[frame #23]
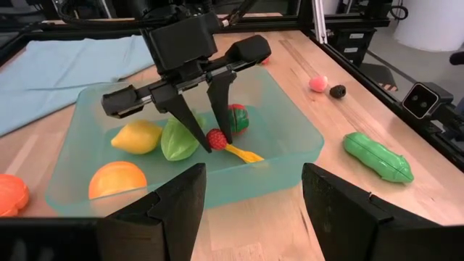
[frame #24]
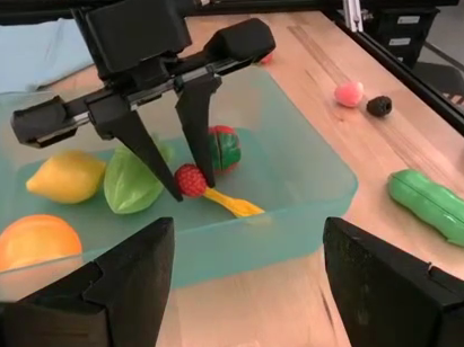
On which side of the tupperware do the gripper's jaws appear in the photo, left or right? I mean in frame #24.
Left
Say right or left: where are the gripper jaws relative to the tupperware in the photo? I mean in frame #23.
Left
